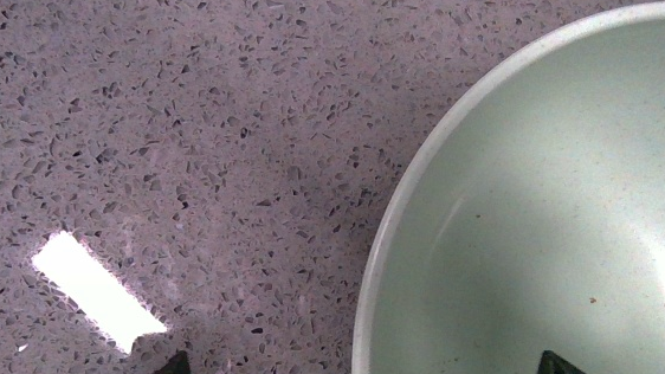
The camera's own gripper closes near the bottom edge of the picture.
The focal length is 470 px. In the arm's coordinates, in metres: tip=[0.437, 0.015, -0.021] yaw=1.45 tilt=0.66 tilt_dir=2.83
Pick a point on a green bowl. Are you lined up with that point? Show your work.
Green bowl: at (537, 229)
Going straight down, the gripper lands at: (353, 363)
Offset right in the picture ≈ 0.057 m
Offset up in the picture ≈ 0.035 m
Picture right, in the arm's axes = (cos(yaw), sin(yaw)) = (cos(1.45), sin(1.45)) = (0.121, 0.993)
Picture up, in the arm's axes = (-sin(yaw), cos(yaw)) = (-0.993, 0.121)
Move = offset right × picture right + offset up × picture up = 0.057 × (0.121, 0.993) + 0.035 × (-0.993, 0.121) = (-0.028, 0.061) m
New position = tip + move = (0.437, 0.015) + (-0.028, 0.061) = (0.409, 0.076) m
Distance to move = √((-0.028)² + 0.061²) = 0.067 m
Lined up (within 0.02 m)? 0.067 ≥ 0.02, so no
